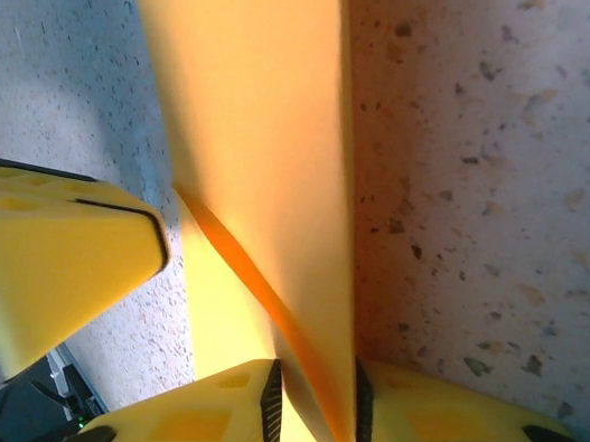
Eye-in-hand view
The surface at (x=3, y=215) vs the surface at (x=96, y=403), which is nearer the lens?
the surface at (x=3, y=215)
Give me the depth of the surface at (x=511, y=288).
approx. 63 millimeters
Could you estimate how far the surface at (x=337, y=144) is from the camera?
approx. 76 millimeters
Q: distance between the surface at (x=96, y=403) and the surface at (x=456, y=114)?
approx. 464 millimeters
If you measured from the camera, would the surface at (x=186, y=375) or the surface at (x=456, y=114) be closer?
the surface at (x=456, y=114)
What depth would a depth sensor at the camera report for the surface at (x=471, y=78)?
approx. 59 millimeters
